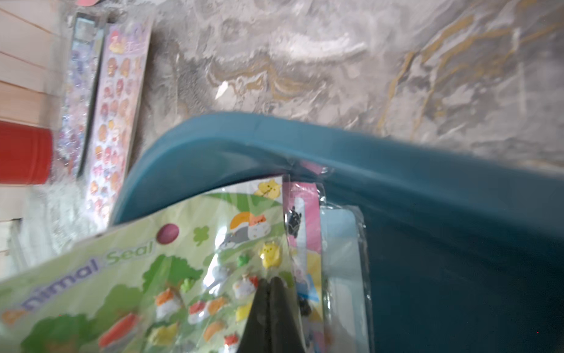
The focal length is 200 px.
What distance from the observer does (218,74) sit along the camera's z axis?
0.141 meters

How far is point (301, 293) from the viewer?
0.093m

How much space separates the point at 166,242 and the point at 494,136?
13.8 cm

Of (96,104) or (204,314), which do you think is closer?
(204,314)

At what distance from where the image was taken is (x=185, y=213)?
9.8 cm

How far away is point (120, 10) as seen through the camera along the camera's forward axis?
8.65 inches

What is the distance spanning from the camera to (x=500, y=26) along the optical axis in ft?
0.247

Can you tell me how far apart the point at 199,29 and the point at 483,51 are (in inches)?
6.64

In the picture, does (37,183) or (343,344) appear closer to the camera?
(343,344)

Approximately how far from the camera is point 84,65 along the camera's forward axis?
0.858ft

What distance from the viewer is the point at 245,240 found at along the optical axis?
0.321 ft

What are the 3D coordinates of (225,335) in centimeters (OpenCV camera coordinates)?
(-2.5, 6.6, 9.0)

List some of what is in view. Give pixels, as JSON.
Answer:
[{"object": "green sheet", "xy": [118, 294]}]

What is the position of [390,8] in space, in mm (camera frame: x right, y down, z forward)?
(48, -69, 92)

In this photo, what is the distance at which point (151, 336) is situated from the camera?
0.087 m

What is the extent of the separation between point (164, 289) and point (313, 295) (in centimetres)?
6.8

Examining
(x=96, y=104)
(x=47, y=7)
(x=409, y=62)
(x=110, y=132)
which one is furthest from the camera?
(x=47, y=7)

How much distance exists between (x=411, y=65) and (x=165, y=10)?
20.5 cm
